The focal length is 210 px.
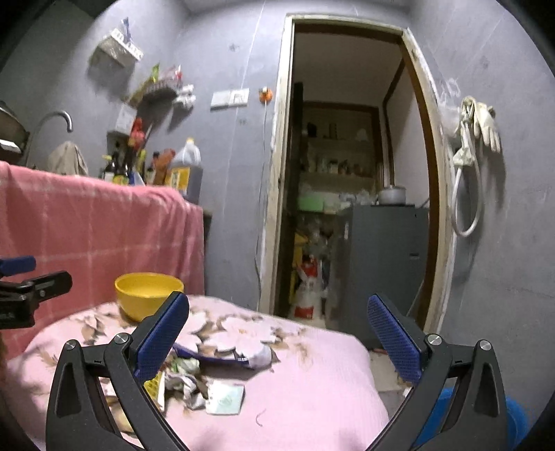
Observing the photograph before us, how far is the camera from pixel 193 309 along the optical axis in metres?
0.371

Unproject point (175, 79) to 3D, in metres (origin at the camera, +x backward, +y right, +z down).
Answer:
(-0.766, -0.487, -0.745)

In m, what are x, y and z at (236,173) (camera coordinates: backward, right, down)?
(-0.780, -0.146, -0.218)

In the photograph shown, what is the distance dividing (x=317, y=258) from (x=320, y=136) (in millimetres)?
1249

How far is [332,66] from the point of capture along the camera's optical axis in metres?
1.397

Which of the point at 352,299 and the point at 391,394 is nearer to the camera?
the point at 391,394

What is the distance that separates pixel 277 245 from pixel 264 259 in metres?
0.072

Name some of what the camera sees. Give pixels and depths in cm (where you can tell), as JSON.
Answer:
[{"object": "pink flowered cloth", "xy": [295, 399], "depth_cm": 17.4}, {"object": "blue bin", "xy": [510, 420]}, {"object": "open doorway", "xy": [347, 173], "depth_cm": 195.8}, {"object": "grey cabinet", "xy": [385, 264], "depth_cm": 102.6}, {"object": "pale flat packet", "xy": [225, 399], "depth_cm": 16.7}, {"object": "dark blue wrapper", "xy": [222, 357]}]

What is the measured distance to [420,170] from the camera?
112.2 cm

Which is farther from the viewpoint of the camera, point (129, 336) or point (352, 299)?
point (352, 299)

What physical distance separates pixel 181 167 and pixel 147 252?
0.338 meters

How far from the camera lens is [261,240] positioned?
76.5cm

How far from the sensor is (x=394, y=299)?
1.011 metres

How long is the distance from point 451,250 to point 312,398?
80.7 cm

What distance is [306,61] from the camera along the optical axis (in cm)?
138.3

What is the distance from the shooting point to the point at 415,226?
1016mm

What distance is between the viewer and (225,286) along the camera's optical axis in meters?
0.775

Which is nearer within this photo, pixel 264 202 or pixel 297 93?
pixel 264 202
